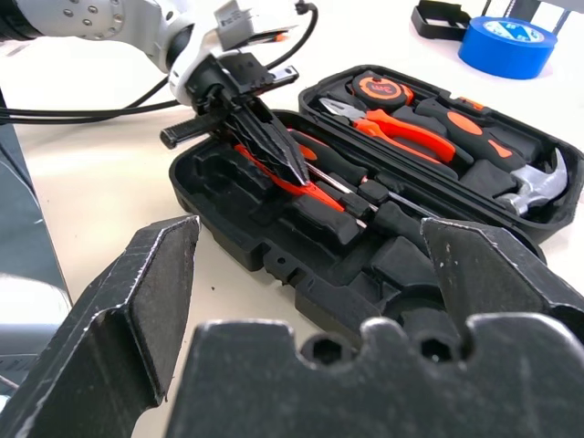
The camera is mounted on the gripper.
Input: Is the gap between the camera and the point at (x=360, y=15) smaller than 30 centimetres? Answer yes or no.
Output: no
Input: Is the gap between the camera and the point at (x=140, y=297) smaller than 10 centimetres? Answer yes or no.
Output: yes
Input: Is the gap between the camera and the point at (x=220, y=140) smaller than 70 centimetres? Answer yes or no.
Output: yes
